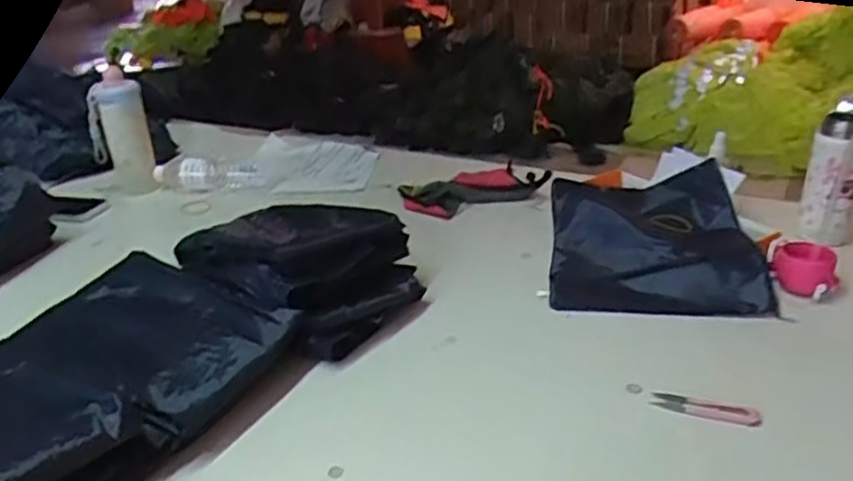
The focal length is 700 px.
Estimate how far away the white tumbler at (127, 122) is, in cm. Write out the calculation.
Opposite edges: (110, 65), (136, 195)
Actual size ≈ 24.6 cm
Size in pixels = √((136 − 110)² + (195 − 65)²) = 133 px
Depth = focal length × actual size ÷ size in pixels = 700 × 24.6 ÷ 133 = 129.5 cm
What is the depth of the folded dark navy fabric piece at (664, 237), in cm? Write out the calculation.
Opposite edges: (548, 279), (771, 279)
Actual size ≈ 32.7 cm
Size in pixels = 771 − 548 = 223 px
Depth = focal length × actual size ÷ size in pixels = 700 × 32.7 ÷ 223 = 102.6 cm
